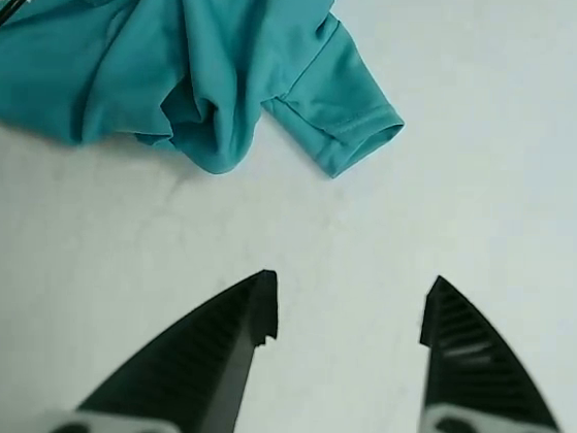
Q: camera to the point at [512, 137] distance pls
(A) 32.1 cm
(B) 67.2 cm
A: (A) 32.1 cm
Q: Judging from the image, how far is the point at [136, 28] from the point at [463, 157]?
(A) 125.1 cm
(B) 21.5 cm
(C) 69.5 cm
(D) 38.6 cm
A: (B) 21.5 cm
Q: How much is the distance from the point at [469, 404] to the point at [145, 115]?
(A) 38.7 cm
(B) 19.9 cm
A: (B) 19.9 cm
Q: Give the depth of the point at [59, 174] relative to the camera.
(A) 25.6 cm
(B) 11.5 cm
(C) 17.2 cm
(D) 7.7 cm
A: (A) 25.6 cm
Q: Please report how much more distance separates the camera from the point at [145, 115] than from the point at [469, 404].
(A) 14.9 cm
(B) 6.1 cm
(C) 9.6 cm
(D) 4.0 cm
A: (A) 14.9 cm
Q: The point at [59, 174] to the point at [512, 137], how far?
(A) 15.9 cm
(B) 28.8 cm
A: (B) 28.8 cm
